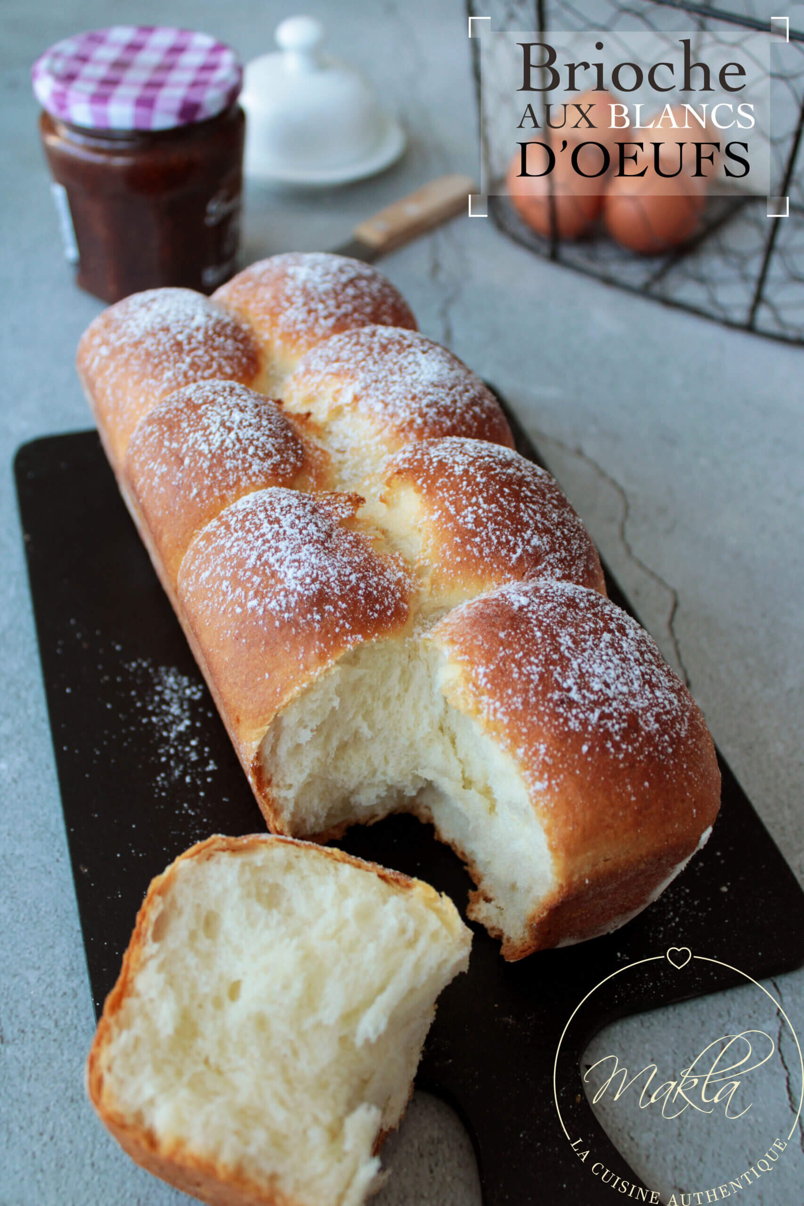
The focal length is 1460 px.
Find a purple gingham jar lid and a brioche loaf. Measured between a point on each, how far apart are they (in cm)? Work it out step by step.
Purple gingham jar lid: at (138, 78), depth: about 55.7 cm
Brioche loaf: at (397, 597), depth: about 42.3 cm
Gap in the image plane: about 22.2 cm
Depth gap = 55.7 - 42.3 = 13.4 cm
Straight-line distance = sqrt(gap in the image plane^2 + depth gap^2) = sqrt(22.2^2 + 13.4^2) = 25.9 cm
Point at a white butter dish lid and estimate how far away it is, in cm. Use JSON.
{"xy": [312, 113], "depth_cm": 67.2}
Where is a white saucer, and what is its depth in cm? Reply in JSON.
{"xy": [346, 173], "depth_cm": 70.3}
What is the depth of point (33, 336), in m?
0.627
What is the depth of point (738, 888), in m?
0.437
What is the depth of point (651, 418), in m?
0.600
